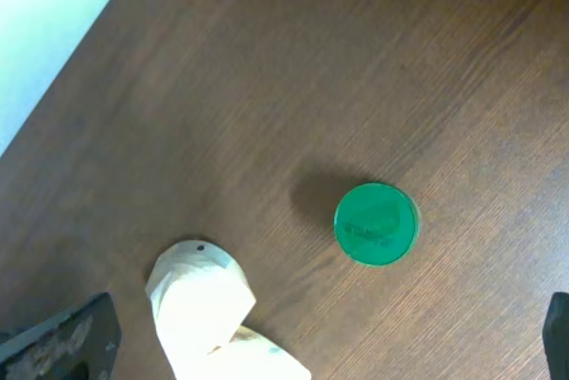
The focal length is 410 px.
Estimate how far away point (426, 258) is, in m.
0.397
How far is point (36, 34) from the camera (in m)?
0.473
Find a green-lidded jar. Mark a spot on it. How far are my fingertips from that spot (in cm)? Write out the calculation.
Where the fingertips would meet: pixel (334, 315), depth ≈ 9.5 cm
Green-lidded jar: pixel (376, 223), depth ≈ 32.8 cm
Ahead = object depth − fingertip depth = 32.8 − 9.5 = 23.3 cm
Right of the fingertips ≈ 3.3 cm
Down from the fingertips ≈ 1.2 cm
Total distance = √(ahead² + right² + down²) = √(23.3² + 3.3² + 1.2²) = 23.6 cm
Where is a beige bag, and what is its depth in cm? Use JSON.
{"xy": [206, 318], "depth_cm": 38.7}
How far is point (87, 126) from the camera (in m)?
0.511
